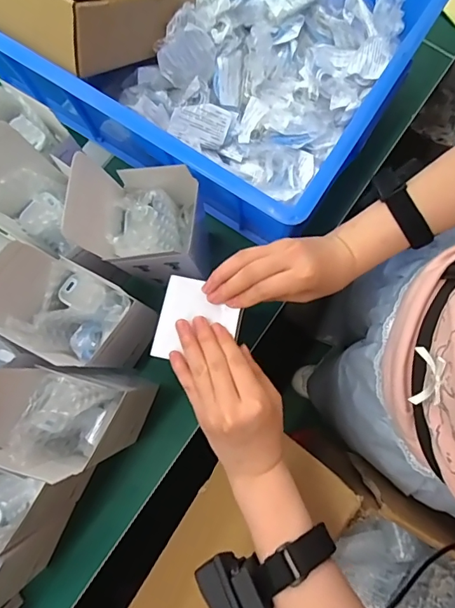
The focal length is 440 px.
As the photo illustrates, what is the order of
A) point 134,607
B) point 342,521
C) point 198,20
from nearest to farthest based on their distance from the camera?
point 342,521 < point 198,20 < point 134,607

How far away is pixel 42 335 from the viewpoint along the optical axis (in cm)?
37.7

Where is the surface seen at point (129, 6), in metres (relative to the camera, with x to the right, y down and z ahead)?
(-0.099, -0.306, 0.432)

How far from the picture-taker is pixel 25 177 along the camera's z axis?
38.3cm

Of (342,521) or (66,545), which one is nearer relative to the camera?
(342,521)

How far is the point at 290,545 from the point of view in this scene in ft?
1.15

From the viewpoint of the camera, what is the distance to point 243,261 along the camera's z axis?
37.1cm

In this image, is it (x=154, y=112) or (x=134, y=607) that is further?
(x=134, y=607)

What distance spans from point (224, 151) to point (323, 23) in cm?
20.3

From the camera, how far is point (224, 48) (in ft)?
1.71

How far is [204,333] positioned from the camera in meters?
0.38

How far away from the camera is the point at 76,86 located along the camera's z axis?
42.4 cm

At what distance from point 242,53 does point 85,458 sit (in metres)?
0.48

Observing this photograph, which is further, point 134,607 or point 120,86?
point 134,607

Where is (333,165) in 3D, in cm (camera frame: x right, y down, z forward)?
(10.4, -13.5, 41.0)

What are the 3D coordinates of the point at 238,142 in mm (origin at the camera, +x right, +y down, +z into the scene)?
(16, -208, 547)

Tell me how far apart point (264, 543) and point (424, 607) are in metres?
0.38

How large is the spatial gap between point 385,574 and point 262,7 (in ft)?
2.60

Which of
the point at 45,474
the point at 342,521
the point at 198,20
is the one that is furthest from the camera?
the point at 198,20

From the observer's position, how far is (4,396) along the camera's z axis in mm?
352

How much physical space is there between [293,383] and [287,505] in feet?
2.94

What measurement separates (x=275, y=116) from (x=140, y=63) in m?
0.17

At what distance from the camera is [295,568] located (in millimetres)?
339
